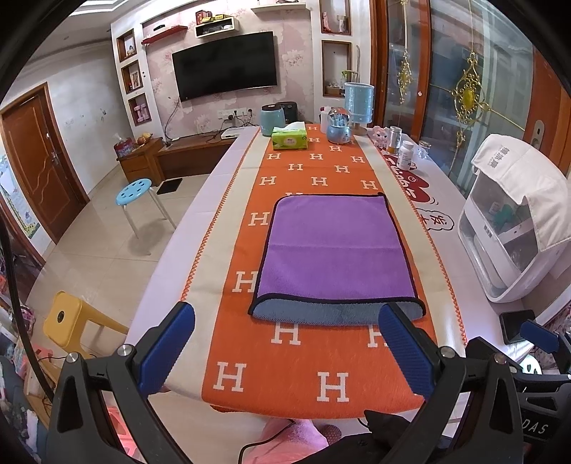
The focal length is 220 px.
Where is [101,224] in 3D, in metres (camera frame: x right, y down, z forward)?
(-2.093, -0.196, 1.860)

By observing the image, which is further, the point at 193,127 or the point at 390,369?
the point at 193,127

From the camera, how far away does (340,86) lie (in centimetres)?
178.8

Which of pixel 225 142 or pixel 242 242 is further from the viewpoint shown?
pixel 225 142

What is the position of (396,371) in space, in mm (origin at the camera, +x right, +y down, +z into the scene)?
(170, 197, 258)

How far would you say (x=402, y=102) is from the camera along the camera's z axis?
1.036 metres

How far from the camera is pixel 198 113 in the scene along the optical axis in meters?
2.078

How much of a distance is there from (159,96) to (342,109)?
2369mm

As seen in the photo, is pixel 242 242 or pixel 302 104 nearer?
pixel 242 242

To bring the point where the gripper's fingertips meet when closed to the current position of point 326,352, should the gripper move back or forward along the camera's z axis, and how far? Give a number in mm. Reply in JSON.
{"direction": "forward", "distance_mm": 166}

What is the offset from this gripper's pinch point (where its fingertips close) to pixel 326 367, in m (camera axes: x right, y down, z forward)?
(0.061, 0.148, 0.149)

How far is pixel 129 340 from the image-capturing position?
30.7 centimetres

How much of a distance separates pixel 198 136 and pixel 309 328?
8.337 ft

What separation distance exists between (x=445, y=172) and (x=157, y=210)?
2.266 m

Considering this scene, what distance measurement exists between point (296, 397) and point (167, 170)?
8.623 feet

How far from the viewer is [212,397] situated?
0.250m

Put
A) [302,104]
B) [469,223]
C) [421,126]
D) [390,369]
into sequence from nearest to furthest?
[390,369], [469,223], [421,126], [302,104]

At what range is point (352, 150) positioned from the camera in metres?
0.774

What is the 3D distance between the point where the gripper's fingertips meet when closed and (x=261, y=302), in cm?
21.9

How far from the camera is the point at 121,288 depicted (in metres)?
1.293

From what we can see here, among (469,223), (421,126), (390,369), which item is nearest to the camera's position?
(390,369)

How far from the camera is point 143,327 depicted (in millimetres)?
327

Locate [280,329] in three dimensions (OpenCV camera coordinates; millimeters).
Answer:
(-6, 138, 328)

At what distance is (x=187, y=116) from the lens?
2.102m

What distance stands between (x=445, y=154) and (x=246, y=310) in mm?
946

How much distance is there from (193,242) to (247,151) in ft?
1.607

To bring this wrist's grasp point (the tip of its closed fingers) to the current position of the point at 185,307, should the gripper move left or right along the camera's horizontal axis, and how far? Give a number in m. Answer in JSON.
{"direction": "left", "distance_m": 0.050}
